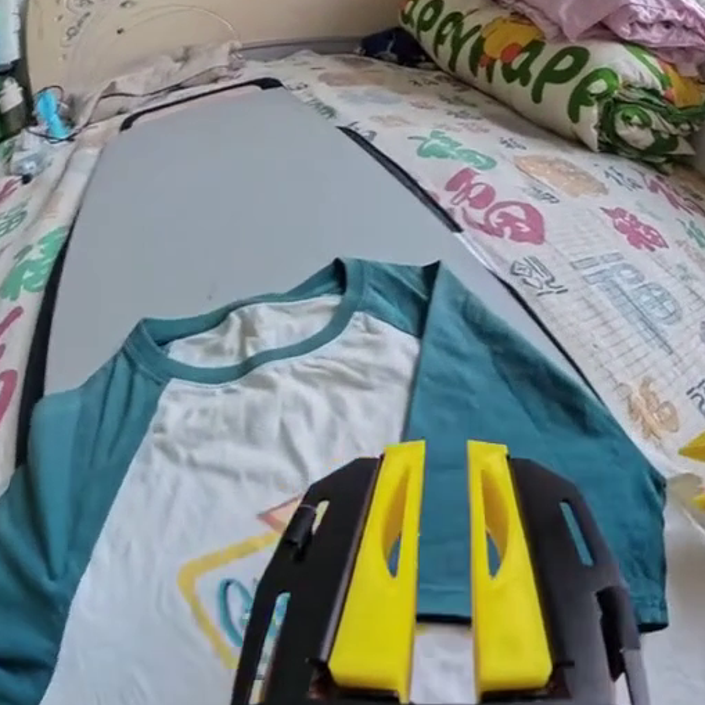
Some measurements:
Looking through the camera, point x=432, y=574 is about 277 mm away.
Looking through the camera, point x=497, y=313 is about 469 mm away.
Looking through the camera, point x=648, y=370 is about 438 mm away.
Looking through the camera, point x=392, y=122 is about 967 mm away.
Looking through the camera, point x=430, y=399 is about 379 mm away.
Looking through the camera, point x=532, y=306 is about 494 mm away.
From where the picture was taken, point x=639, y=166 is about 1066 mm away.
